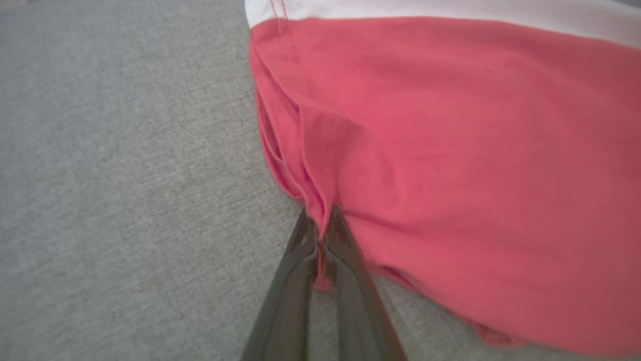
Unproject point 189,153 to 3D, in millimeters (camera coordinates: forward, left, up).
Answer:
(93, 50, 15)

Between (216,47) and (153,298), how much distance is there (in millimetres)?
106

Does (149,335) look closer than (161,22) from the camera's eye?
Yes

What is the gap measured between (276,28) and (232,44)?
0.03m

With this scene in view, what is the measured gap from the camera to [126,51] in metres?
0.10

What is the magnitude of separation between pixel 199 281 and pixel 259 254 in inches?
0.84

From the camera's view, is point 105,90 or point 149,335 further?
point 105,90

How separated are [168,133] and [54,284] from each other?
0.06m

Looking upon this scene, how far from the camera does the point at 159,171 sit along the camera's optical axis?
0.295 ft

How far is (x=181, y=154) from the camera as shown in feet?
0.30

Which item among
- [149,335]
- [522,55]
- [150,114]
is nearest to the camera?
[149,335]

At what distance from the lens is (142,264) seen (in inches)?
3.18

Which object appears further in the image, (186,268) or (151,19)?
(151,19)

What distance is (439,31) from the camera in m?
0.13

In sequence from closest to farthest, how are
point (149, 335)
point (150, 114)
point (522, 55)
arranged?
point (149, 335) < point (150, 114) < point (522, 55)

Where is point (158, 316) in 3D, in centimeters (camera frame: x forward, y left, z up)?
(7.7, 5.2, -4.0)

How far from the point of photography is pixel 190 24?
0.371ft

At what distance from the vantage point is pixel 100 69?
0.331 feet

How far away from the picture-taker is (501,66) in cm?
12.7

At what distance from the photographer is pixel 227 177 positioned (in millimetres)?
92

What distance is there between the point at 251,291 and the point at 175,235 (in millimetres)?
33

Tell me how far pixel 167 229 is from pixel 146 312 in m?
0.03

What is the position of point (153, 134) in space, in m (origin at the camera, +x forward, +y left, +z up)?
(0.094, 0.065, 0.022)
